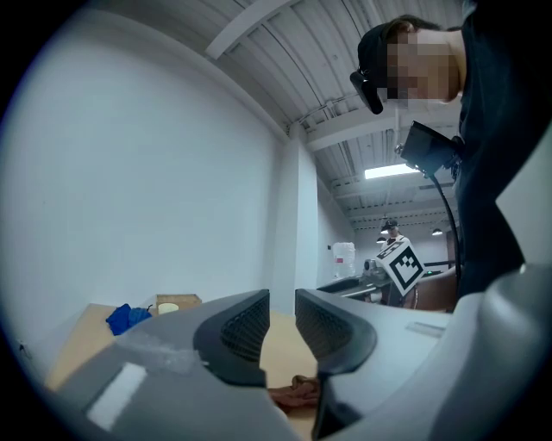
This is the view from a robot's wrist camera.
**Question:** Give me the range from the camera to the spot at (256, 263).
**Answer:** It's roughly 39 in from the lens.

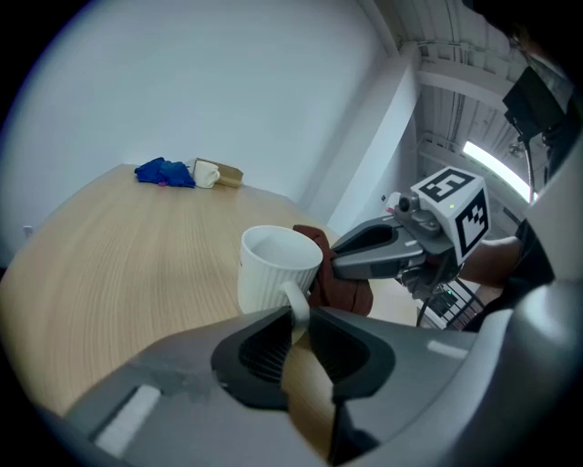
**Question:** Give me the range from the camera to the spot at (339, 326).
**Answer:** It's roughly 3 in from the lens.

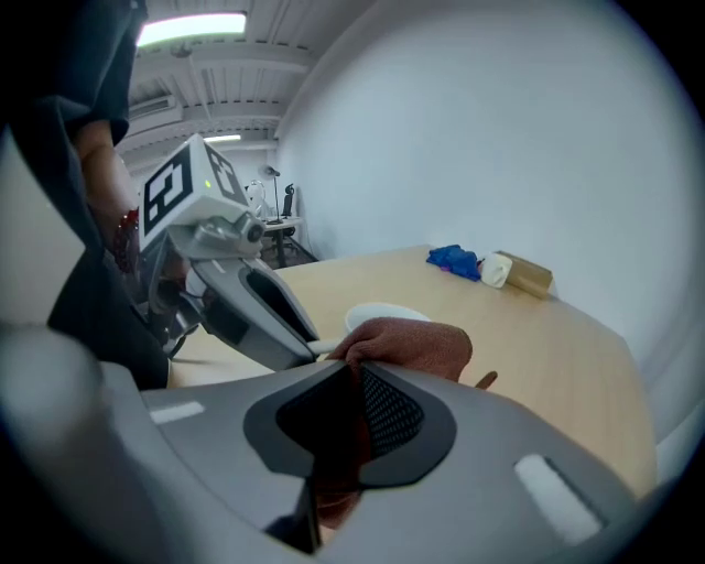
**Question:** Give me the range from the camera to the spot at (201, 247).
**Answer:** It's roughly 3 in from the lens.

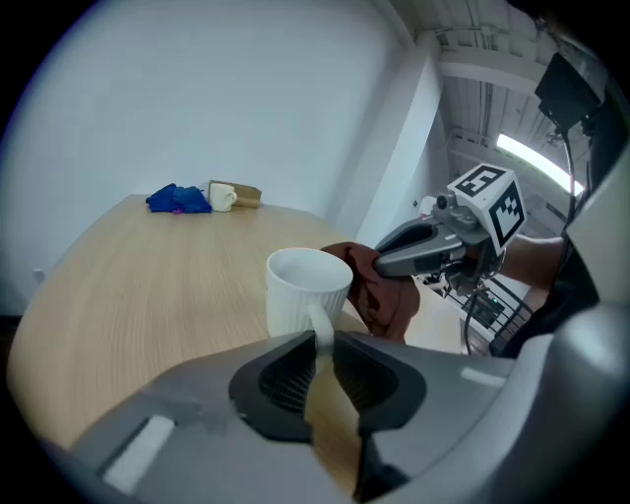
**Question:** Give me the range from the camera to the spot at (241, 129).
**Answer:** It's roughly 20 in from the lens.

